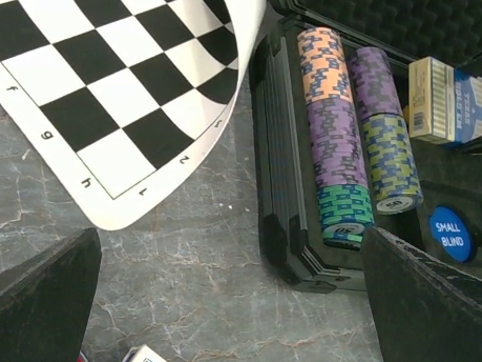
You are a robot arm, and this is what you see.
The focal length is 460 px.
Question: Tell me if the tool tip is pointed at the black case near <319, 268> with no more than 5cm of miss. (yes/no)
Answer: no

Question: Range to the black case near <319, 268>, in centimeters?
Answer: approximately 27.3cm

